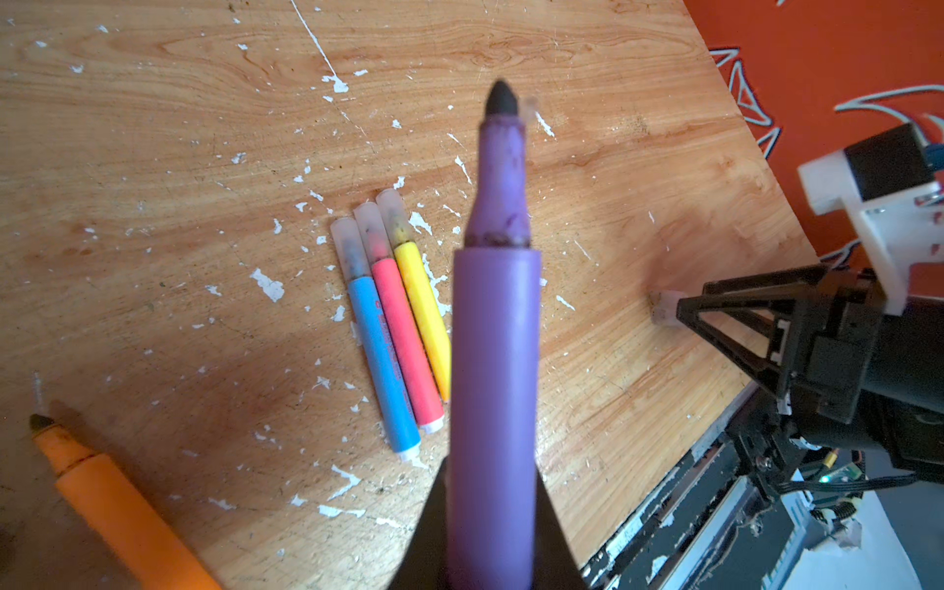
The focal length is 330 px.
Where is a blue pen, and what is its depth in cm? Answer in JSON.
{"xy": [362, 289], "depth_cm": 19.1}
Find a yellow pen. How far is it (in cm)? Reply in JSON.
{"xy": [398, 228], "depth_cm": 21.0}
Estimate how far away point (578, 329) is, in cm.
26.1
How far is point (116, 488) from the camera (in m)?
0.135
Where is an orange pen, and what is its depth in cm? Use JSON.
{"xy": [93, 484], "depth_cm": 13.1}
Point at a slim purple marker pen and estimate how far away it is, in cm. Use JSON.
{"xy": [496, 289], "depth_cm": 5.0}
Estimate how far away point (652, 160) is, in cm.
35.9
